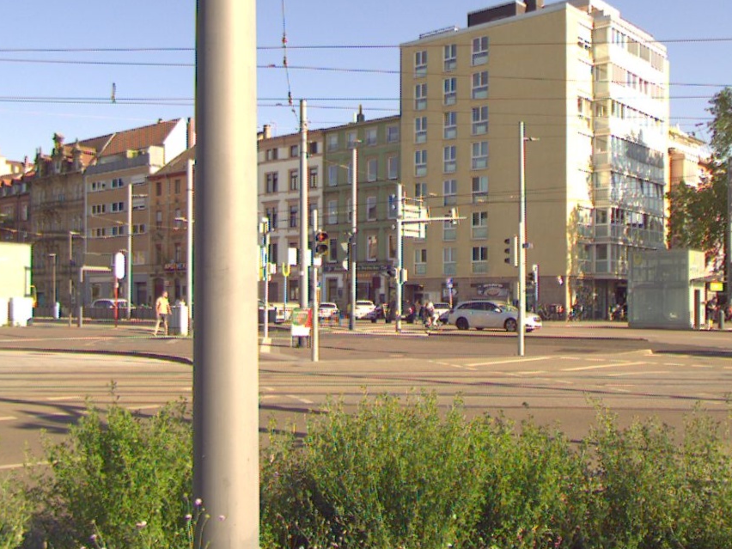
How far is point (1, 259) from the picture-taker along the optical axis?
143 ft

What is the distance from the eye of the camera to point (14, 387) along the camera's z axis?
13499 millimetres

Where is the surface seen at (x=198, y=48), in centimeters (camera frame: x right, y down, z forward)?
(-70, -91, 354)

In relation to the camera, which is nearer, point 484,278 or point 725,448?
point 725,448

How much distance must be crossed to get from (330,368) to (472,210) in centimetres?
5364

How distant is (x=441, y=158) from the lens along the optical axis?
233 feet

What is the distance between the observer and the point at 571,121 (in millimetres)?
64872

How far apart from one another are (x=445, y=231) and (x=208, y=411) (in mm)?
60586

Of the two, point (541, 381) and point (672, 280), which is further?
point (672, 280)

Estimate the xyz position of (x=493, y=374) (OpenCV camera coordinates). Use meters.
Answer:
(2.41, 1.82, 16.13)

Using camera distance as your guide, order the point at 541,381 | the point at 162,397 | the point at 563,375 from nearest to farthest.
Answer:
the point at 162,397 < the point at 541,381 < the point at 563,375

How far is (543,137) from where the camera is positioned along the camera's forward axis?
212 feet

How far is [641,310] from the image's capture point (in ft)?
157

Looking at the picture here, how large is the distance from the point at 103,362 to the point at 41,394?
5.59 m

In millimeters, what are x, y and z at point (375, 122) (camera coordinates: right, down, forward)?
(758, -12946, 75278)

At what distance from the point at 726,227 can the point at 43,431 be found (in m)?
56.4

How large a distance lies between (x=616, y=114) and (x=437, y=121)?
1421 centimetres

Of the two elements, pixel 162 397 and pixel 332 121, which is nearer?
pixel 162 397

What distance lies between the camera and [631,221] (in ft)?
230

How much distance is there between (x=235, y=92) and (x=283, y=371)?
13184 mm

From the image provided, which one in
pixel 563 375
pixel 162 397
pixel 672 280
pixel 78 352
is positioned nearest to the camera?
pixel 162 397

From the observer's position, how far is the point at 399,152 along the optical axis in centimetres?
7318

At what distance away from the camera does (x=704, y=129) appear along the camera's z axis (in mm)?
65844
